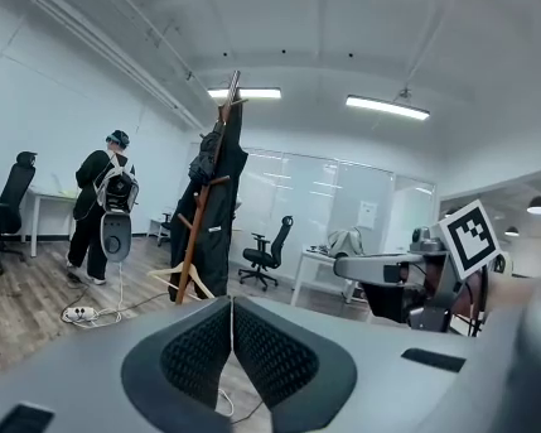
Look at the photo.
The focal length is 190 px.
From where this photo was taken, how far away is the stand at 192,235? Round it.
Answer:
0.8 m
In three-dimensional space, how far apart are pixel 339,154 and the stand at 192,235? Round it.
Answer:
3.7 m
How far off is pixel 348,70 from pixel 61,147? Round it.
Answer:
4.6 m
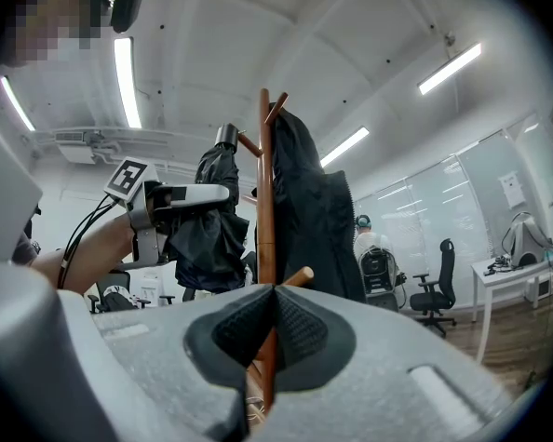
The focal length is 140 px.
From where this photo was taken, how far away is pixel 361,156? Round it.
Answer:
3.0 m
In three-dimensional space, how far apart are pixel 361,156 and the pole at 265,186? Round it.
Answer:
3.8 m
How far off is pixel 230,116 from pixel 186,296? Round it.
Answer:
3.3 m
